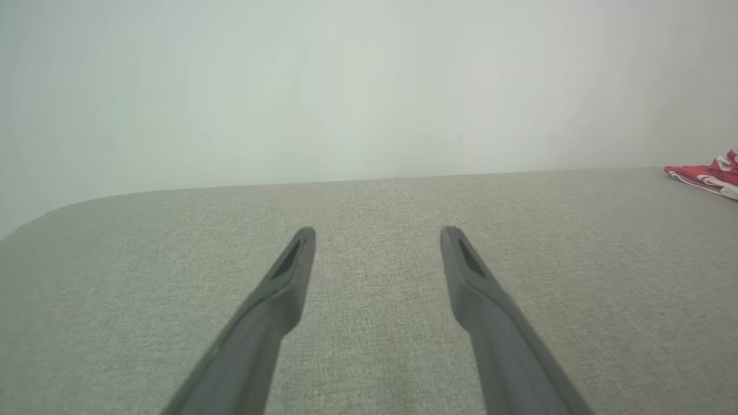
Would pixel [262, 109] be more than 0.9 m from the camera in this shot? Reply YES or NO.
NO
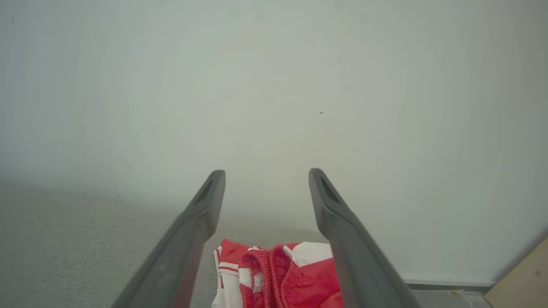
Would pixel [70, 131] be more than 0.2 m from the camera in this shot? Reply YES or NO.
YES
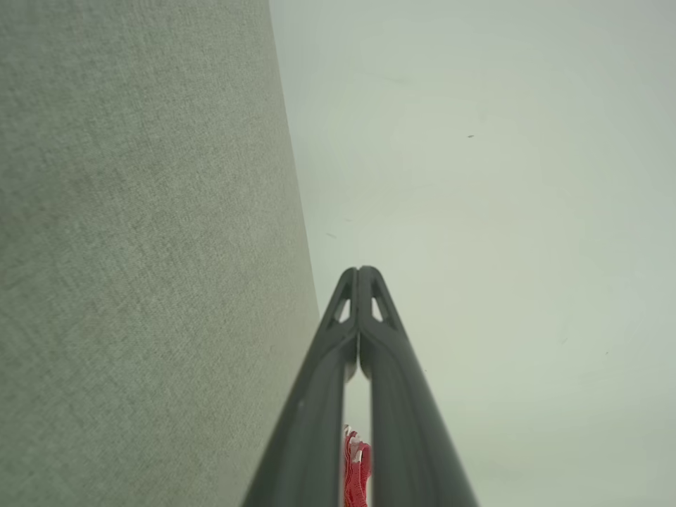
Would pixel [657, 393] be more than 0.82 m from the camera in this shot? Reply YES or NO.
NO
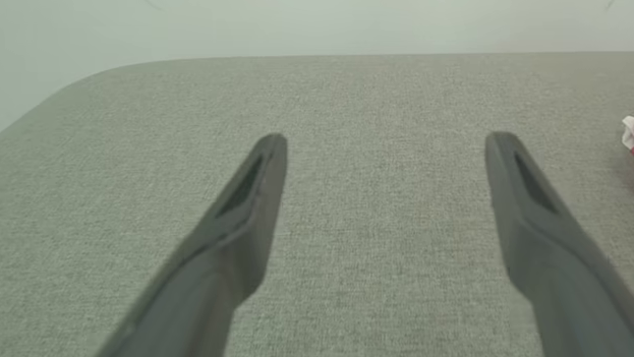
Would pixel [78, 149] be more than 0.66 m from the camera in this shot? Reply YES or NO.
NO
